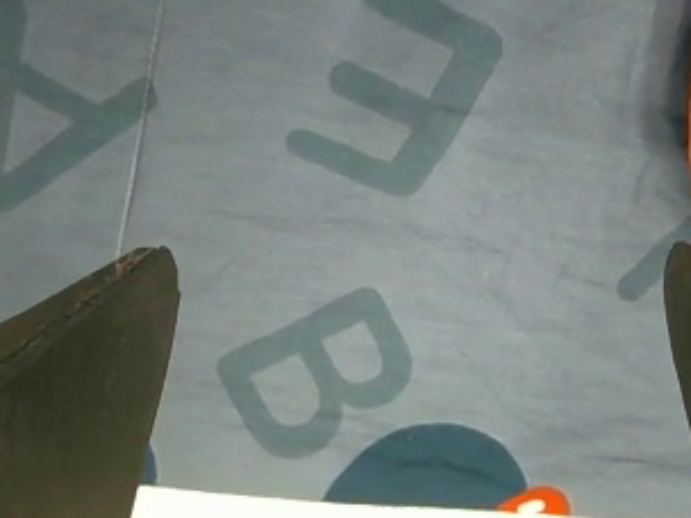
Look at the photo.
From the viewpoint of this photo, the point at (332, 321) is 28cm away.
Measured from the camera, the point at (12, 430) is 10cm away.
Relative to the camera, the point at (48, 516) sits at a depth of 11cm.
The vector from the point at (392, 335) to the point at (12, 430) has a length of 19cm.
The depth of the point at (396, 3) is 23cm.
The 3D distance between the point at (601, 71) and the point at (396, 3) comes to 6cm.
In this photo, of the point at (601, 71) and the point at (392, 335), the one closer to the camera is the point at (601, 71).
